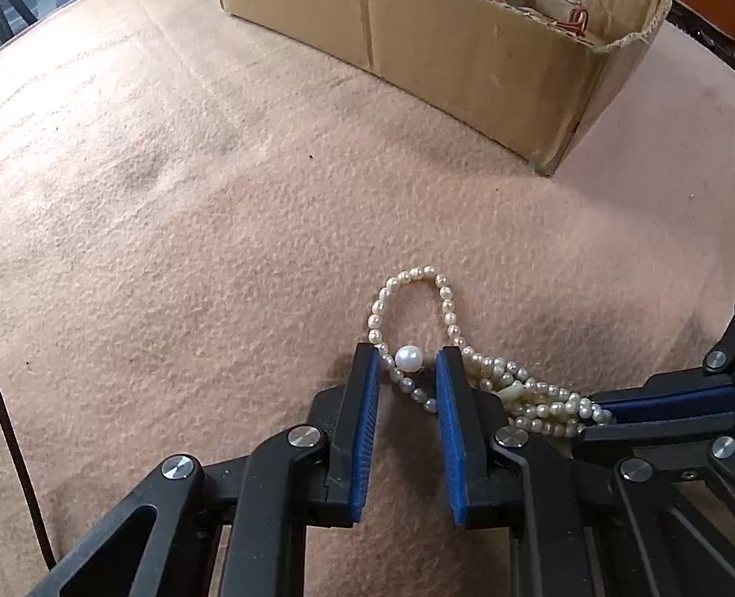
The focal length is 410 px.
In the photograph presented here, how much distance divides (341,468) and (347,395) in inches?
0.88

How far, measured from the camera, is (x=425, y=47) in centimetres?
14.6

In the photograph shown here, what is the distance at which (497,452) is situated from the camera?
0.08 meters

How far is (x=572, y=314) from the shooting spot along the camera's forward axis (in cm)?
13.2

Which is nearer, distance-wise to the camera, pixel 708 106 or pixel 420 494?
pixel 420 494

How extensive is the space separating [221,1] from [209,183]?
17.1 cm

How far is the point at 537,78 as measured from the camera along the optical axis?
0.12m

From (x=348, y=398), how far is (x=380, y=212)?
7.8 cm

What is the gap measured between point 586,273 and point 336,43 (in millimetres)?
161

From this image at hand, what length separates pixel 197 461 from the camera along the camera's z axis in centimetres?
7.3

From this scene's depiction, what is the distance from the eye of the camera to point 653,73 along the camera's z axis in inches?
8.16

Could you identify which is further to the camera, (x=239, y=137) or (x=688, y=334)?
(x=239, y=137)

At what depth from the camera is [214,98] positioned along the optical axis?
0.18 meters

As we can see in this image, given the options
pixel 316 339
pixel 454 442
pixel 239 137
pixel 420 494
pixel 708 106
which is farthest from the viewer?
pixel 708 106

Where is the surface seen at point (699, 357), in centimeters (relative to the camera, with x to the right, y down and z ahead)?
(12.8, 2.7, 12.2)

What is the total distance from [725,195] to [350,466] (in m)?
0.23

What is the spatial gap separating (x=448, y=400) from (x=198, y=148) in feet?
0.49

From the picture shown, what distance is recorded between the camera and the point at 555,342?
0.13 m

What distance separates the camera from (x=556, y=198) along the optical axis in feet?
0.50

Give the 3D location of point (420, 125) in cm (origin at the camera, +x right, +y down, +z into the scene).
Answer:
(2.3, -7.6, 16.9)

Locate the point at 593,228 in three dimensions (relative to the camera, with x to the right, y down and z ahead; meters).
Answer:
(0.091, -0.027, 0.148)

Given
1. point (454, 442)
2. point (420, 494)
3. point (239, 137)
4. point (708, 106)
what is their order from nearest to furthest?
point (454, 442), point (420, 494), point (239, 137), point (708, 106)

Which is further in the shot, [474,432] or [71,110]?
[71,110]
